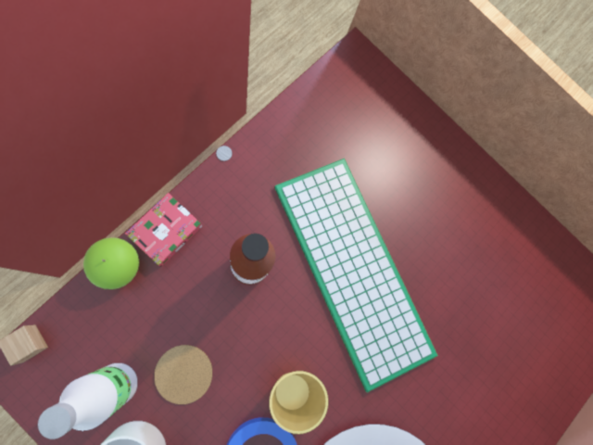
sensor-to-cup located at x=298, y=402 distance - 27.2 in
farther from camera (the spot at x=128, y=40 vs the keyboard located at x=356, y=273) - the spot at x=128, y=40
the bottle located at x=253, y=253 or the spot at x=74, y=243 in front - the bottle located at x=253, y=253
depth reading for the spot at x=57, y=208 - 44.1 in
